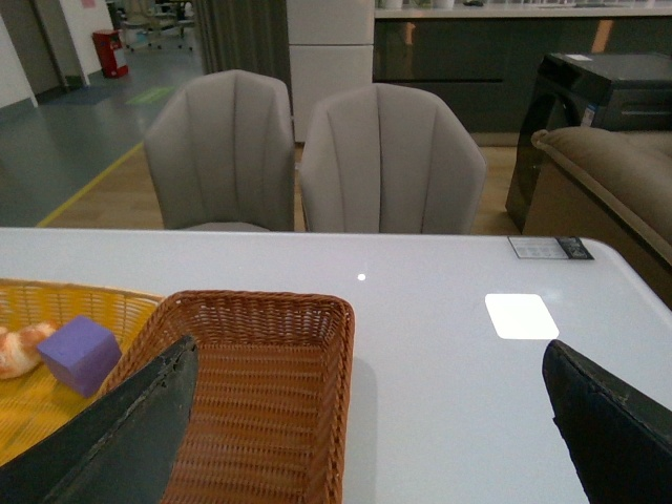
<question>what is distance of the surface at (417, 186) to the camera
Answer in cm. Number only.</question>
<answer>106.7</answer>
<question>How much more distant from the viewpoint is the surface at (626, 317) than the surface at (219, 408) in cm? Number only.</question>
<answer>16.3</answer>
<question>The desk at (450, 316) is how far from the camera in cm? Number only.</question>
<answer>62.1</answer>
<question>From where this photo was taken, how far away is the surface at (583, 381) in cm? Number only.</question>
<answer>8.4</answer>
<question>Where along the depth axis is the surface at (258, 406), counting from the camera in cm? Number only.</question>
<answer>46.4</answer>
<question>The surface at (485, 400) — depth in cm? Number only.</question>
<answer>49.3</answer>
